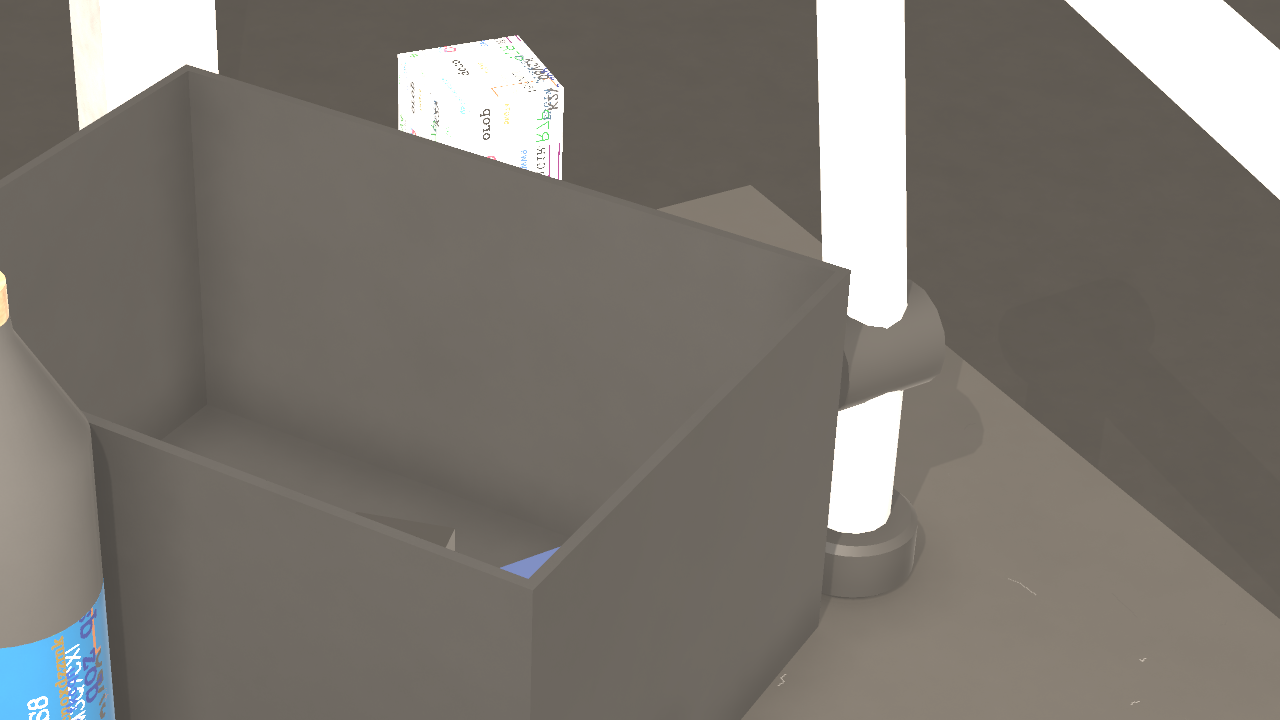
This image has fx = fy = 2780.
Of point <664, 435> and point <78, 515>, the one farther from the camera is point <664, 435>.
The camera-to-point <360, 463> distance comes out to 5.2 feet.
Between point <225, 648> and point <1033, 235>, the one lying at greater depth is point <1033, 235>.
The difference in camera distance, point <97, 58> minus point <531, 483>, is 6.1 feet.
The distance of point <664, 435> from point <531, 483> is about 0.3 feet.
